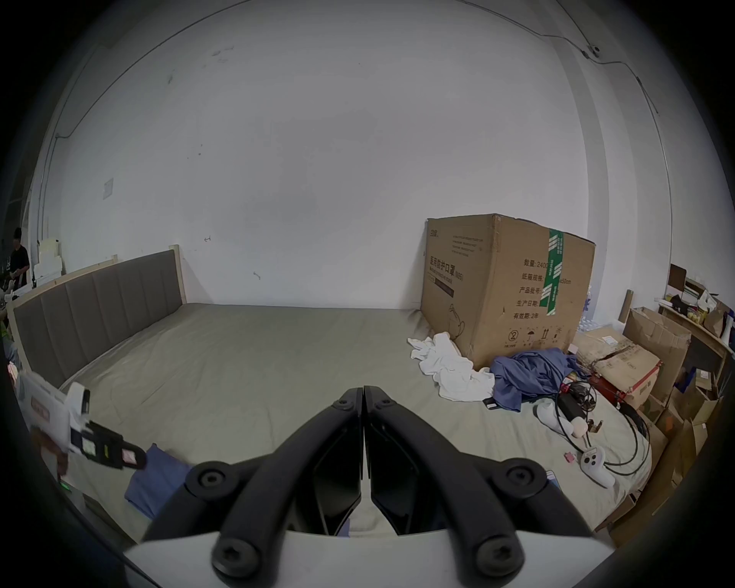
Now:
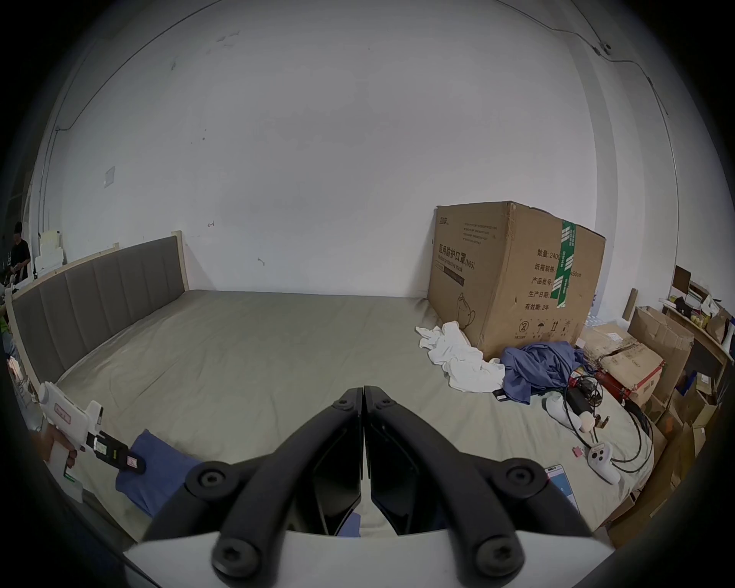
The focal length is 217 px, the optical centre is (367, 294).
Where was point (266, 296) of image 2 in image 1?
[262, 310]
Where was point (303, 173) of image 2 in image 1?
[296, 189]
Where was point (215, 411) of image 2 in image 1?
[212, 421]
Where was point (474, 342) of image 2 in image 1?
[465, 352]
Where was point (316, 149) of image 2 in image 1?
[309, 164]
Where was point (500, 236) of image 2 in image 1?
[486, 248]
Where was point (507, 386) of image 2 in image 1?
[497, 395]
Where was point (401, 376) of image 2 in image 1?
[392, 387]
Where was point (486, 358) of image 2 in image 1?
[476, 368]
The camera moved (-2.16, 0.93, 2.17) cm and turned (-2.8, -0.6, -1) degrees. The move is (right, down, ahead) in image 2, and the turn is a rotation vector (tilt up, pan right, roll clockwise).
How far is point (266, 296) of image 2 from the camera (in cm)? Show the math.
In image 1: (262, 310)
Lens distortion: too large to triangulate
Depth ≈ 105.8 cm
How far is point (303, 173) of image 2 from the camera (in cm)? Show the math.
In image 1: (296, 189)
Lens distortion: too large to triangulate
Depth ≈ 95.4 cm
